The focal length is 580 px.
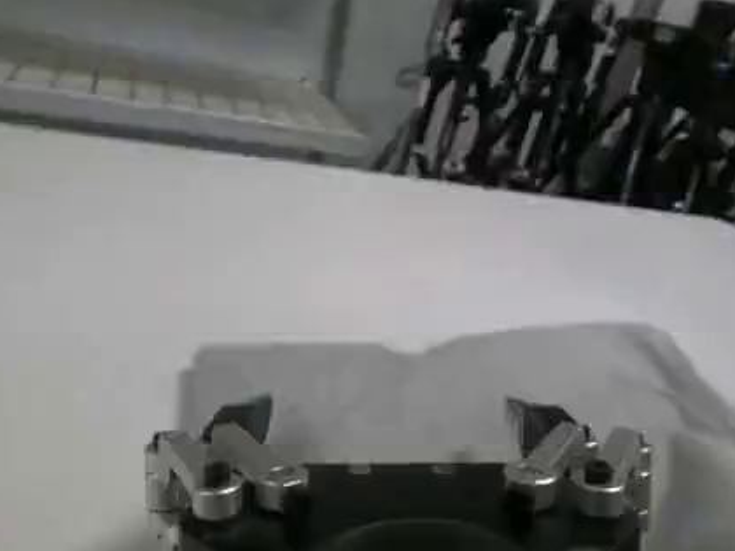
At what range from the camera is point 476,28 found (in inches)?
47.07

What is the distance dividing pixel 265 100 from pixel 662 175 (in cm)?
103.5

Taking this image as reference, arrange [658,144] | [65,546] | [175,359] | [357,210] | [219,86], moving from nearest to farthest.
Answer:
[65,546] < [175,359] < [357,210] < [219,86] < [658,144]

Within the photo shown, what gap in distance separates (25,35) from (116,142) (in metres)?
0.761

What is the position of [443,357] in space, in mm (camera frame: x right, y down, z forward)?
(44, 48, 342)

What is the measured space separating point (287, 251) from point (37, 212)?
0.179 metres

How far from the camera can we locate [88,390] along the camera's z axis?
0.867ft

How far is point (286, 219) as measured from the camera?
494 mm

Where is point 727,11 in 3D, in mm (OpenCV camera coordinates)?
(1159, -853, 1864)

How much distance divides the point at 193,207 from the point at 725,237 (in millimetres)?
751

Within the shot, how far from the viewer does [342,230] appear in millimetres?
505

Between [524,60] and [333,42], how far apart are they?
1.467 feet

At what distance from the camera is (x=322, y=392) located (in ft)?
0.950

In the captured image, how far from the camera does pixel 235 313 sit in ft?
1.154

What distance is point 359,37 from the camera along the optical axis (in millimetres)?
1325

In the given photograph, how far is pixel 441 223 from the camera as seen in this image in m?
0.586

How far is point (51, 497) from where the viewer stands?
212 millimetres

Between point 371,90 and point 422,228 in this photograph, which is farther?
point 371,90

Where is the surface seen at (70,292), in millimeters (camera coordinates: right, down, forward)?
(-171, 10, 328)

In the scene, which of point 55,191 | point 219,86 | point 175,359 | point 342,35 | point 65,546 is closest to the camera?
point 65,546

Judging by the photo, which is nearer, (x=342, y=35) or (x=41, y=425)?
(x=41, y=425)

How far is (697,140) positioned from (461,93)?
0.685m

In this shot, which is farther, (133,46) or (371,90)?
(371,90)
